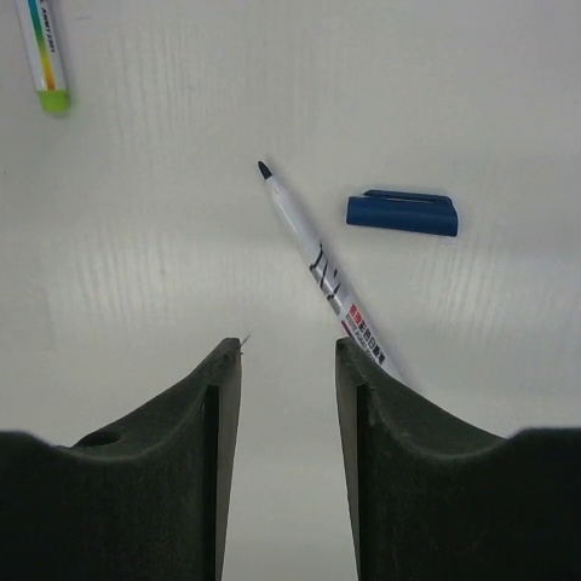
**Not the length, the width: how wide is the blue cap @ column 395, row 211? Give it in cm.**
My estimate is 1.4 cm.

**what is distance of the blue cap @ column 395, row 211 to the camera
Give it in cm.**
Depth: 17.5 cm.

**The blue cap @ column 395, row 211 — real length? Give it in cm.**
Looks like 4.0 cm.

